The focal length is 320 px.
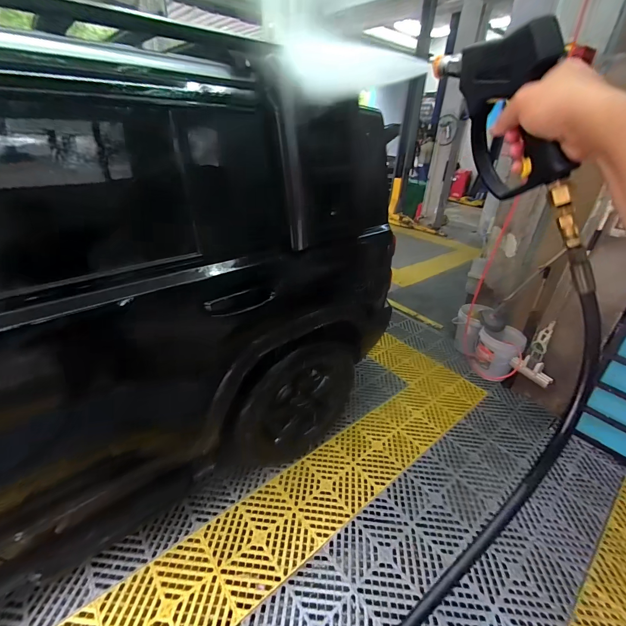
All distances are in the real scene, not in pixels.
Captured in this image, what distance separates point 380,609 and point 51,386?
183.6cm

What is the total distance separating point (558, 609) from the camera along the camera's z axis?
1327mm

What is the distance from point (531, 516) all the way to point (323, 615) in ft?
3.900

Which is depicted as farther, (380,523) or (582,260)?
(380,523)

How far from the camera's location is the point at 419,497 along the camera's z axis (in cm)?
169.1

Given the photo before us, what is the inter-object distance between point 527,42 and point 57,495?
1.741m

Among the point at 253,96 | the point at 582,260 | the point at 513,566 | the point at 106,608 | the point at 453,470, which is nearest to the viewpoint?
the point at 582,260

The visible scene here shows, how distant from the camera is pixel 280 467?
180.0 cm

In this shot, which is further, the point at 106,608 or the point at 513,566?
the point at 513,566

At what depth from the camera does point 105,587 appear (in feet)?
4.261

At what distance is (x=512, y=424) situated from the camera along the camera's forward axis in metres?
2.267

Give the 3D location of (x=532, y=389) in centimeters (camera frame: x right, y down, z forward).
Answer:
(160.9, 56.0, 230.7)

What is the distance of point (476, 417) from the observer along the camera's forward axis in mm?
2240

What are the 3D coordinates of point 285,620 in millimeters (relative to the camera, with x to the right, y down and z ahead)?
(-101, 1182, 1236)

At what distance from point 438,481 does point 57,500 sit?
1.786 meters

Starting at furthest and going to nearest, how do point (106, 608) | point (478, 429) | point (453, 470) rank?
point (478, 429) > point (453, 470) > point (106, 608)

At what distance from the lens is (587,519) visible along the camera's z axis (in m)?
1.688

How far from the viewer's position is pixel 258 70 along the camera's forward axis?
109.7cm

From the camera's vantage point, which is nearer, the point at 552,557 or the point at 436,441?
the point at 552,557

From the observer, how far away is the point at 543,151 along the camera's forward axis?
34.3 centimetres

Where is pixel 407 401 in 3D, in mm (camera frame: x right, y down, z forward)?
(699, 649, 2333)

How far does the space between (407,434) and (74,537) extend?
5.681 ft

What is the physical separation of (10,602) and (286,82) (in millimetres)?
2146
